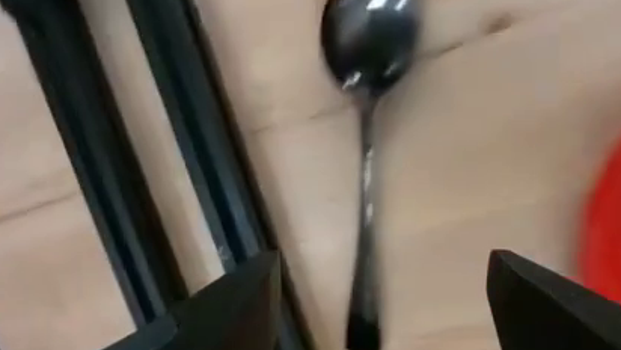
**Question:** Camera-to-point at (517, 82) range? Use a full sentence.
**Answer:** From where the picture was taken, the point at (517, 82) is about 175 mm away.

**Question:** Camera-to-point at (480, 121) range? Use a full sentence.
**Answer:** From where the picture was taken, the point at (480, 121) is about 181 mm away.

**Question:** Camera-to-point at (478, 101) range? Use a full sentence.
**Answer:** From where the picture was taken, the point at (478, 101) is about 180 mm away.

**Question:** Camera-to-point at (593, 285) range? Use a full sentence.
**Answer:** From where the picture was taken, the point at (593, 285) is about 177 mm away.

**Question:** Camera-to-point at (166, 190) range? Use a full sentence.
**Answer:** From where the picture was taken, the point at (166, 190) is about 221 mm away.

